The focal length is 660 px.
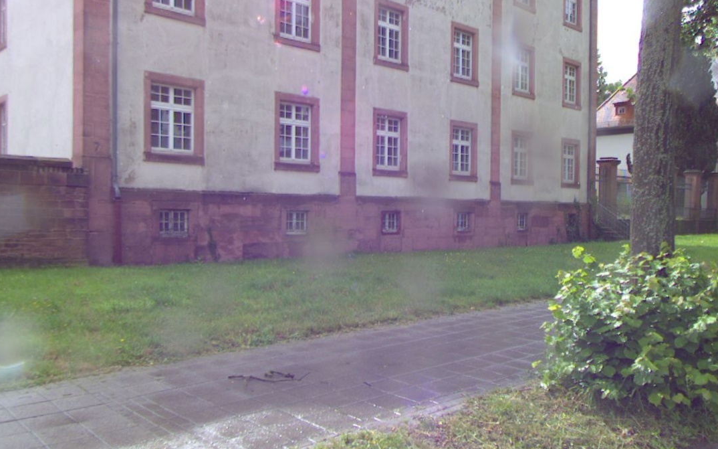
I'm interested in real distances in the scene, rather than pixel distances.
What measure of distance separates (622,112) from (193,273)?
43.0 metres

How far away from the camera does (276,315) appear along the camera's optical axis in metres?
7.91

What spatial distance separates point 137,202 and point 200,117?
263 cm

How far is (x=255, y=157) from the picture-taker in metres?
17.4

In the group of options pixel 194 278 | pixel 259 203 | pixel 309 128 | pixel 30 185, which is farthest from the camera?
pixel 309 128

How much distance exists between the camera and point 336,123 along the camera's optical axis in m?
19.3

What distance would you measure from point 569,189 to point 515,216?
4329 mm

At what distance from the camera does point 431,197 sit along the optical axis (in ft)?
73.0

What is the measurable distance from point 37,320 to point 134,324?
1076 millimetres

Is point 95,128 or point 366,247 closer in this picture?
point 95,128

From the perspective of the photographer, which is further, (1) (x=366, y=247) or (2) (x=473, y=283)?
(1) (x=366, y=247)

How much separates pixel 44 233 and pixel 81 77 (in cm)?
336

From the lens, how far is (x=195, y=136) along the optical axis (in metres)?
16.2

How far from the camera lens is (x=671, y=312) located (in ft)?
16.2

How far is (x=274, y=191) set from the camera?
58.5 ft

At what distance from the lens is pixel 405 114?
840 inches

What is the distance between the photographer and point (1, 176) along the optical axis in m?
12.9

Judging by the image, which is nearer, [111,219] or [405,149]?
[111,219]

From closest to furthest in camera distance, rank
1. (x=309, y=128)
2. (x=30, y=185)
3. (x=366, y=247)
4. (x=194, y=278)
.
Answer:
1. (x=194, y=278)
2. (x=30, y=185)
3. (x=309, y=128)
4. (x=366, y=247)

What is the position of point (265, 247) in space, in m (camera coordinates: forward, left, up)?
(17.60, 2.48, -0.58)

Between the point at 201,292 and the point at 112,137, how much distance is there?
7111mm

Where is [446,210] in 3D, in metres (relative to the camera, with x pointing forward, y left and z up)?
(22.82, -2.99, 0.47)

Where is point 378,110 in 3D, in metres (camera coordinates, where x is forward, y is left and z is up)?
(20.50, -0.59, 3.40)
